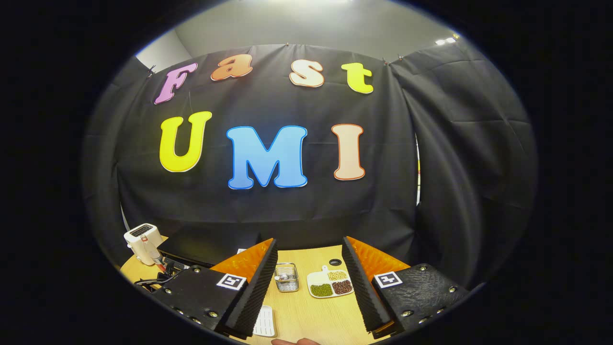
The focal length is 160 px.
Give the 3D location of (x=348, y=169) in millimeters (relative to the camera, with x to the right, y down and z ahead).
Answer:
(184, -33, 673)

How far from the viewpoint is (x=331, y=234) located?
0.68 metres

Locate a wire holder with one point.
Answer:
(287, 277)

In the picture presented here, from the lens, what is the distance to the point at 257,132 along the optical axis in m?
0.60

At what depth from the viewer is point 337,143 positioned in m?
0.66

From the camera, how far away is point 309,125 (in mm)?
636

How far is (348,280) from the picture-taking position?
39.6 centimetres

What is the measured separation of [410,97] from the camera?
604mm

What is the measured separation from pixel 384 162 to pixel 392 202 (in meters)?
0.24

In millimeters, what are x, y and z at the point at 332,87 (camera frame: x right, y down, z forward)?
(121, -500, 634)

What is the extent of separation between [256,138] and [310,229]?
520 millimetres

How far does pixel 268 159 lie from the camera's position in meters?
0.62

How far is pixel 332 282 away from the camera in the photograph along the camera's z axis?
1.291ft

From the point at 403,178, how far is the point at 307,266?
0.65 m

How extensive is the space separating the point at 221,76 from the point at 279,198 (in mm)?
774
